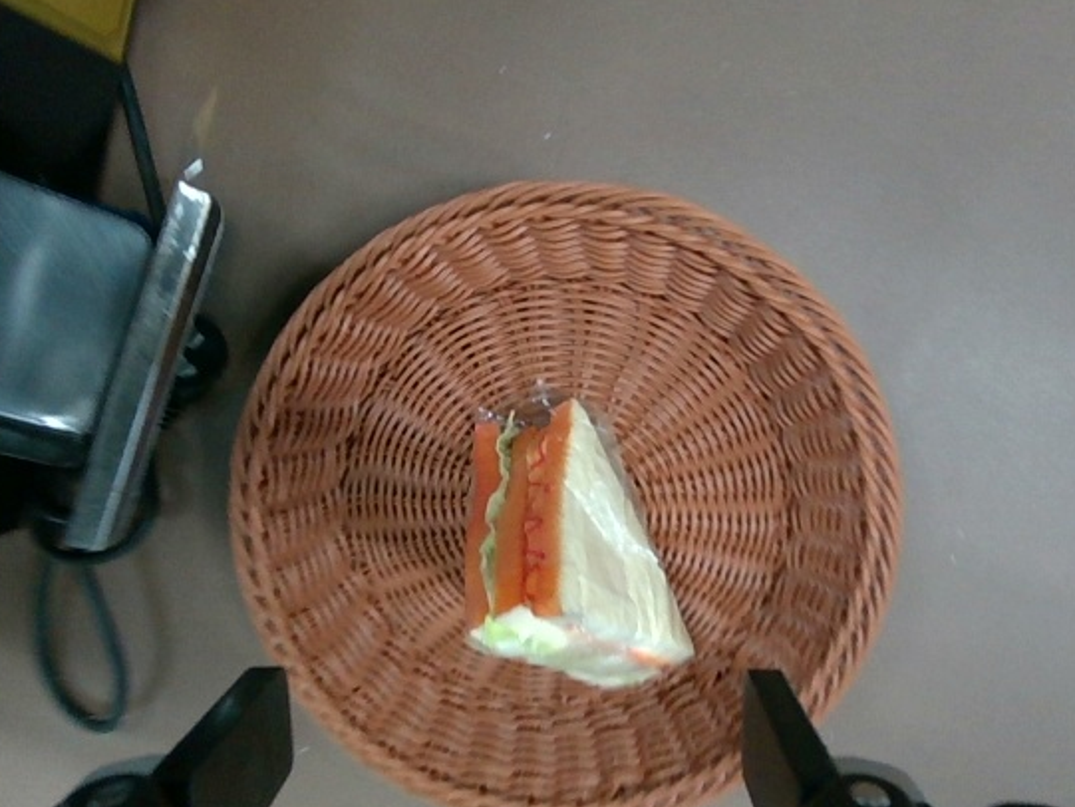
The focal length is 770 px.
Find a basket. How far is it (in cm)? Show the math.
Position in the image: (620, 297)
Opposite edges: (307, 706), (821, 299)
Span in pixels = √((821 − 307)² + (706 − 299)²) = 656 px
Actual span ≈ 28.8 cm
Distance from the camera = focal length × actual span ÷ span in pixels = 770 × 28.8 ÷ 656 = 33.8 cm
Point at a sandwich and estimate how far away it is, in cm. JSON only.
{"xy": [567, 593], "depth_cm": 25.9}
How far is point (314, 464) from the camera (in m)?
0.359
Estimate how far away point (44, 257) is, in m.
0.313
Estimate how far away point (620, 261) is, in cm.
34.1
